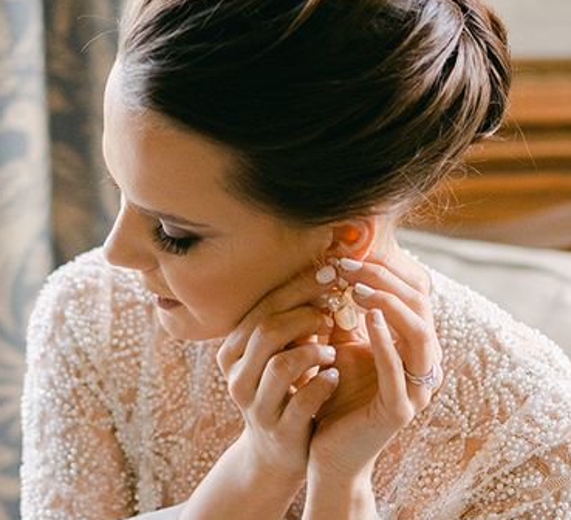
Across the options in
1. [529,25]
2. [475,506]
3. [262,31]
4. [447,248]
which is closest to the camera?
[262,31]

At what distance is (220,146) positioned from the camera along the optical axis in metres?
0.98

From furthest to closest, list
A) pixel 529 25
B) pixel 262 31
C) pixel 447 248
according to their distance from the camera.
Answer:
pixel 529 25
pixel 447 248
pixel 262 31

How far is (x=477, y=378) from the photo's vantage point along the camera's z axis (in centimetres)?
121

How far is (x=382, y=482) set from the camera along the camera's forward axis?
1242 millimetres

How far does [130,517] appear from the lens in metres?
1.33

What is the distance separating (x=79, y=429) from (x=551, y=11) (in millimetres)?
1236

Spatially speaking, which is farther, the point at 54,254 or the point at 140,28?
the point at 54,254

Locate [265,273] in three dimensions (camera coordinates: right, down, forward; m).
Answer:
(-0.02, 0.01, 1.07)

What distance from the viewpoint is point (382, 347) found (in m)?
1.02

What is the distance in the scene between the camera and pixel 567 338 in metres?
1.56

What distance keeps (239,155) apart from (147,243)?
122mm

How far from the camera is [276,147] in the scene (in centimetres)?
96

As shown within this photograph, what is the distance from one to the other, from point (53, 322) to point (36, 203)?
49 centimetres

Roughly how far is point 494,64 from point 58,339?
19.3 inches

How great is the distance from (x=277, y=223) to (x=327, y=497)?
0.77 ft

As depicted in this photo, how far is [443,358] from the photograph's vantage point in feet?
4.01

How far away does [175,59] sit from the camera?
97cm

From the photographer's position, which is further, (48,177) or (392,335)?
(48,177)

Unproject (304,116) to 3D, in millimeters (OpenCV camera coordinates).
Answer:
(13, -100, 951)

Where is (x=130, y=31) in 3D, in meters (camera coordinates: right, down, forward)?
(-0.12, -0.17, 1.03)

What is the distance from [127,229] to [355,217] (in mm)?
175

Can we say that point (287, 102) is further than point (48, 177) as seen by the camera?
No
